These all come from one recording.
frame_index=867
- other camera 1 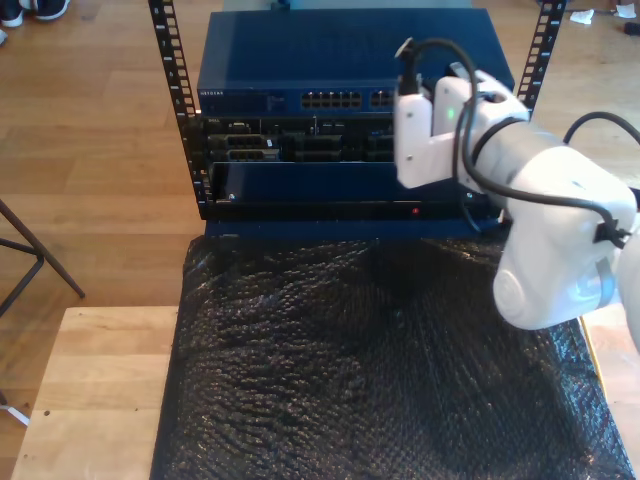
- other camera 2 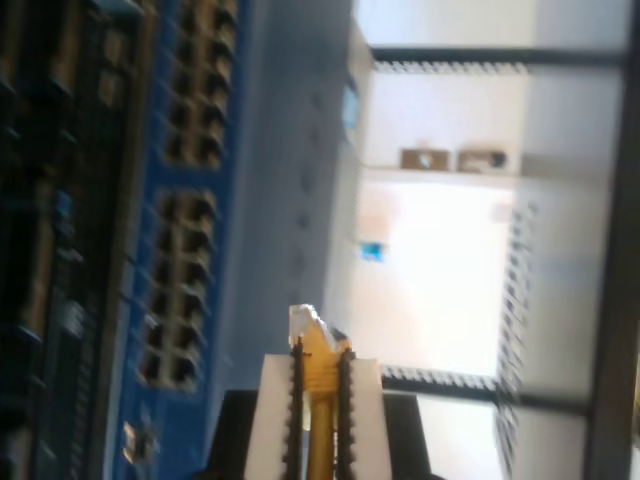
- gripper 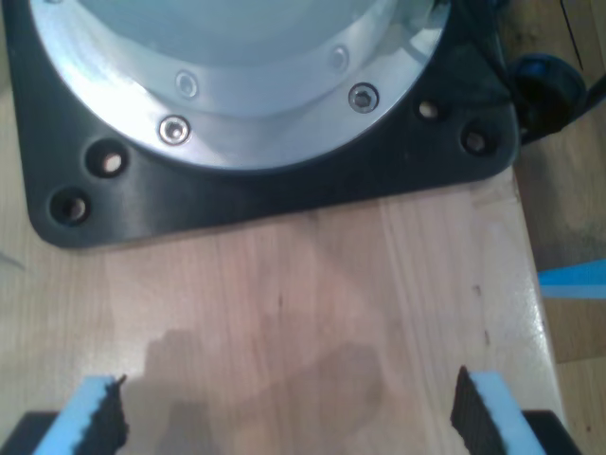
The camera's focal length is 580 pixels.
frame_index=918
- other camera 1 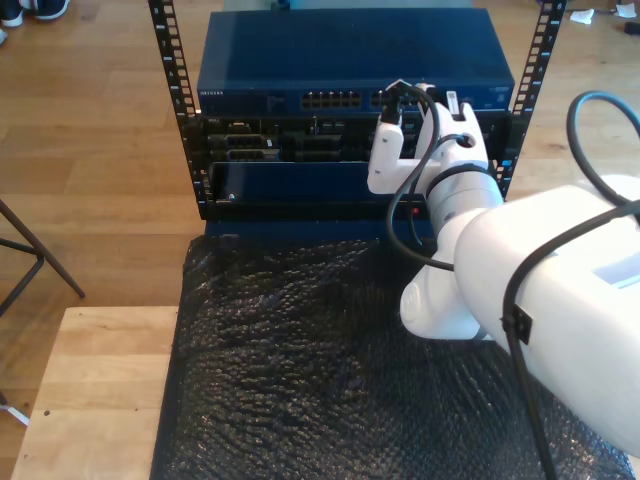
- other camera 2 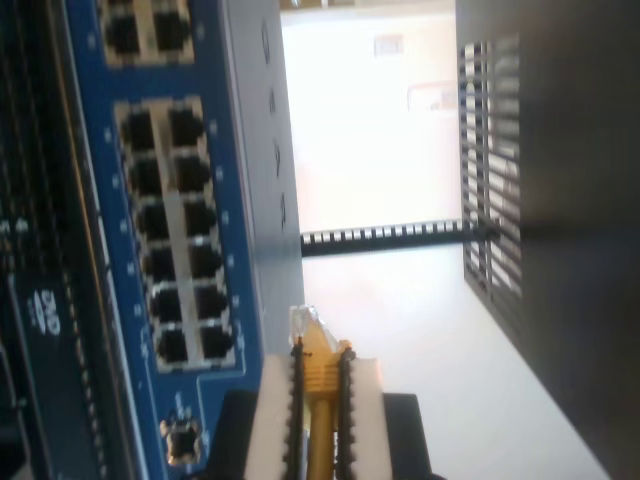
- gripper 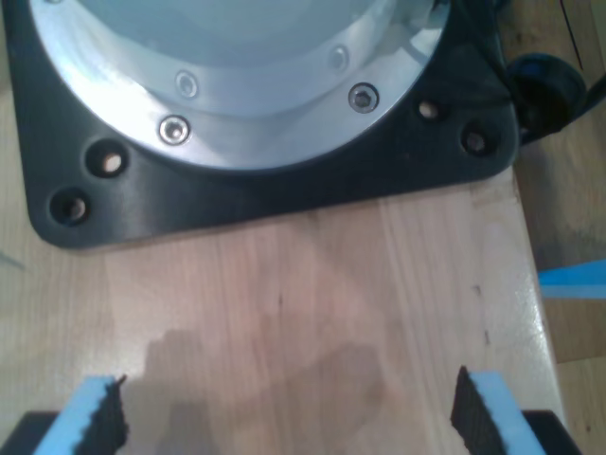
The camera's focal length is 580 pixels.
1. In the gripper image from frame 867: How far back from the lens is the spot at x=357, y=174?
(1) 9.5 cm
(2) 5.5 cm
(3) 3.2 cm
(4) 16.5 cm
4
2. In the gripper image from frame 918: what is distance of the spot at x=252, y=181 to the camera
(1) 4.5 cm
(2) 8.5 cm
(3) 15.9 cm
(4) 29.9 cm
3
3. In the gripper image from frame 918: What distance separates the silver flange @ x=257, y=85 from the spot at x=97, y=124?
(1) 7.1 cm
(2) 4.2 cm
1
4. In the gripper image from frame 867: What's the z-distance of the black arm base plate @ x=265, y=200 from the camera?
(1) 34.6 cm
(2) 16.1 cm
2
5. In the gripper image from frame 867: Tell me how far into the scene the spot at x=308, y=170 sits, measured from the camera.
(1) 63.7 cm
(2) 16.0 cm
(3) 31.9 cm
2
